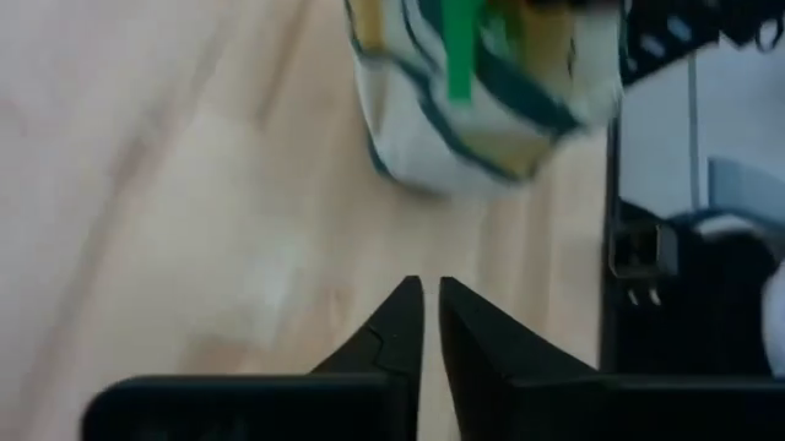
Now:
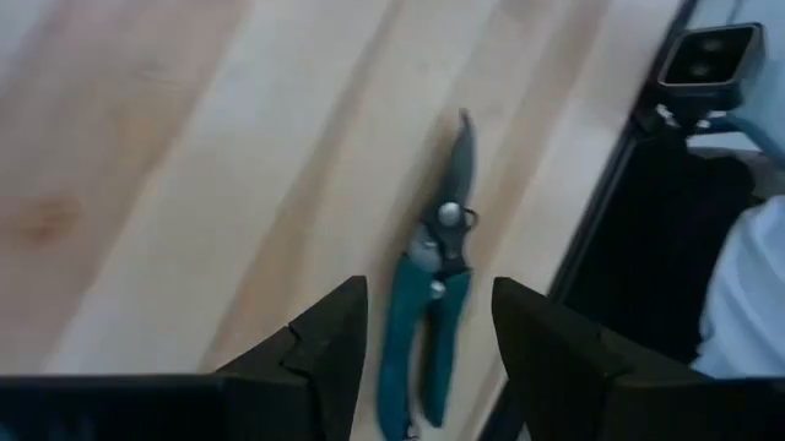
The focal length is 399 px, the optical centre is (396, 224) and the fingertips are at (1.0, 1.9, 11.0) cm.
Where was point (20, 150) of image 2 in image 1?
out of view
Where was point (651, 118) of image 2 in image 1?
[619, 297]
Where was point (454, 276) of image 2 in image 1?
out of view
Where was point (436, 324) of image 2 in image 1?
out of view
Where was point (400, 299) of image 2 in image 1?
out of view
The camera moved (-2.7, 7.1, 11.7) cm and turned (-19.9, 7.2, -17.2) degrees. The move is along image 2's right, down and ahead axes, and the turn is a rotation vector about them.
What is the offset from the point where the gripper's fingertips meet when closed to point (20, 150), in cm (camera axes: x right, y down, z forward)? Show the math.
Match in image 1: out of view, so can't triangulate
Depth ~ 11.7 cm
Right of the camera ~ -11.2 cm
Down from the camera ~ -2.2 cm
Offset = (right, down, depth) - fingertips = (-11.2, -2.2, 11.7) - (1.0, 1.9, 11.0) = (-12.2, -4.1, 0.7) cm
Between the fingers? no
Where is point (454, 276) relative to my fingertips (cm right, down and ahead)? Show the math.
Match in image 1: out of view, so can't triangulate
Depth ~ 20.3 cm
Right of the camera = (x - centre x) * depth / focal length = (454 - 396) * 20.3 / 399 = 3.0 cm
Down from the camera = (y - centre y) * depth / focal length = (276 - 224) * 20.3 / 399 = 2.6 cm
Offset = (right, down, depth) - fingertips = (3.0, 2.6, 20.3) - (1.0, 1.9, 11.0) = (2.0, 0.7, 9.3) cm
Between the fingers? no
